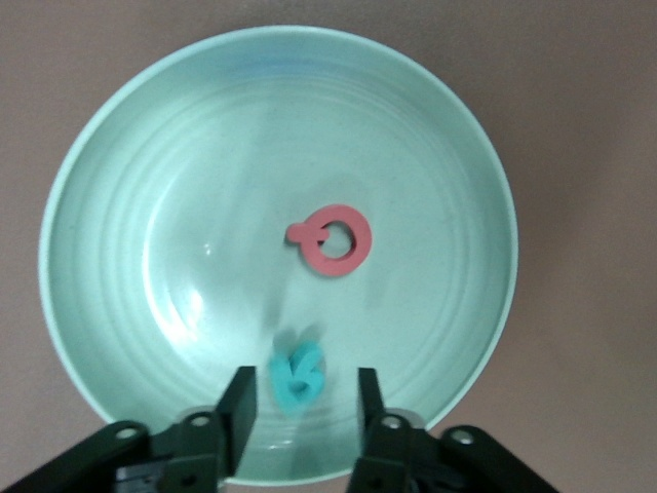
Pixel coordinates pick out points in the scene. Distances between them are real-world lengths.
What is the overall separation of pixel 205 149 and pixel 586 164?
0.638ft

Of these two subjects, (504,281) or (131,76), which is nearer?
(131,76)

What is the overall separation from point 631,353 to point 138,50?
316 mm

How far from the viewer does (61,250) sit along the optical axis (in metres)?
0.153

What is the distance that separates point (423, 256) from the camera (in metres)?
0.201

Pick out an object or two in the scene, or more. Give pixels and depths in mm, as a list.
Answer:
- red letter (335, 238): 190 mm
- blurred teal letter (295, 375): 194 mm

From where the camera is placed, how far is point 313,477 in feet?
0.638

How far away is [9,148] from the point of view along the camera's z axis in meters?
0.158

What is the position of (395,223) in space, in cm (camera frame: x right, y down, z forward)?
(3.1, -1.3, 19.5)

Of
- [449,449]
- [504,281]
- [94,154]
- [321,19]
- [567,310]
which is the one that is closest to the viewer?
[449,449]

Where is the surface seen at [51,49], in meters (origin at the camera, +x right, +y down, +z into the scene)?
(-0.107, -0.077, 0.152)

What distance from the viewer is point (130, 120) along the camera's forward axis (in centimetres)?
15.1

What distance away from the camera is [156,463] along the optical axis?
4.14 inches

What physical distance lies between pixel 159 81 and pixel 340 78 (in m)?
0.073

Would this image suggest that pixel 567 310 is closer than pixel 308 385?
No

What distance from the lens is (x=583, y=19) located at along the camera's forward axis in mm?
191

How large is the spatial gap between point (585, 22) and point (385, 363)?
196 millimetres

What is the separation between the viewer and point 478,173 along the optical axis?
0.600 ft
